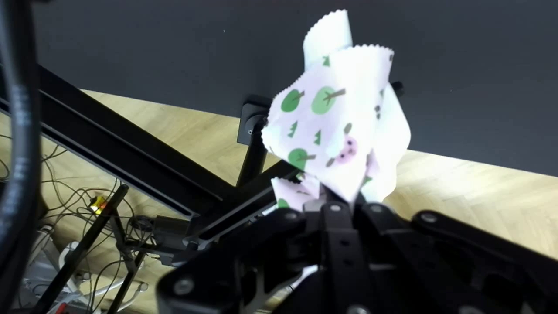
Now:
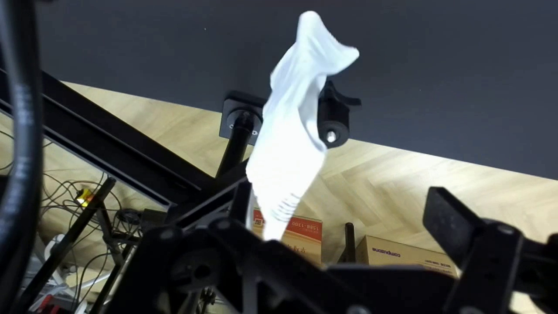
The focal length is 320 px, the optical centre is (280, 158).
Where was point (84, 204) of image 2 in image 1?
[98, 211]
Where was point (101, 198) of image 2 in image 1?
[114, 205]
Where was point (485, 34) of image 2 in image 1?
[524, 29]
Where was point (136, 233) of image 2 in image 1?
[148, 241]
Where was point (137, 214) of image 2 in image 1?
[150, 221]
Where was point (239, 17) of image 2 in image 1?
[260, 18]
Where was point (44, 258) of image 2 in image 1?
[59, 265]
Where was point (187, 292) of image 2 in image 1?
on the gripper
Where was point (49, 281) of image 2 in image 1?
[64, 289]
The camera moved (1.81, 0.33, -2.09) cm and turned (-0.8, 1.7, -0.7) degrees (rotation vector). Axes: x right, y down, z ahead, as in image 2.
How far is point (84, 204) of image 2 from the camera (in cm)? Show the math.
Same point in image 1: (98, 211)
Lens distortion: small
Without the rotation = (98, 211) rotated by (0.8, -1.7, 0.7) degrees = (85, 205)
Parallax in x = 85 - 84 = 1 px, too small to triangulate
Depth by eye ≈ 178.4 cm
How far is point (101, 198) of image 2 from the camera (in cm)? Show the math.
Same point in image 1: (114, 205)
Lens distortion: small
Without the rotation = (114, 205) rotated by (0.8, -1.7, 0.7) degrees = (102, 199)
Parallax in x = 102 - 101 = 1 px, too small to triangulate
Depth by eye ≈ 177.6 cm
